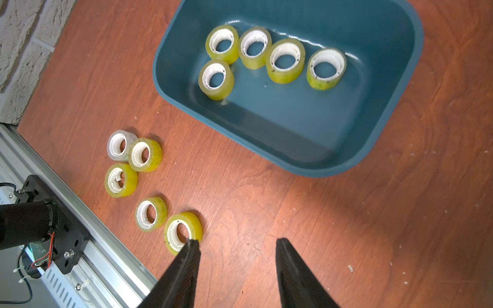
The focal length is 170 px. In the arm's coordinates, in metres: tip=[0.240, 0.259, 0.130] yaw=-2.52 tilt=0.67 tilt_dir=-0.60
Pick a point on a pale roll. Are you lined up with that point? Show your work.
Pale roll: pixel (121, 145)
Where the gripper would land if lowered straight down: (268, 214)
Error right in the image ≈ -0.246 m
Error up in the image ≈ 0.091 m
Image right, in the arm's axes = (cos(yaw), sin(yaw)) = (cos(-2.52), sin(-2.52)) = (-0.813, -0.582)
Image up, in the arm's axes = (-sin(yaw), cos(yaw)) = (0.582, -0.813)
Move = error right * image right + error up * image up = -0.246 * (-0.813, -0.582) + 0.091 * (0.582, -0.813) = (0.253, 0.069) m
Target = tip + move = (0.240, 0.259) + (0.253, 0.069) = (0.493, 0.328) m
Length of the move = sqrt(0.253^2 + 0.069^2) = 0.262 m
Lined up (within 0.02 m)? 0.262 >= 0.02, so no
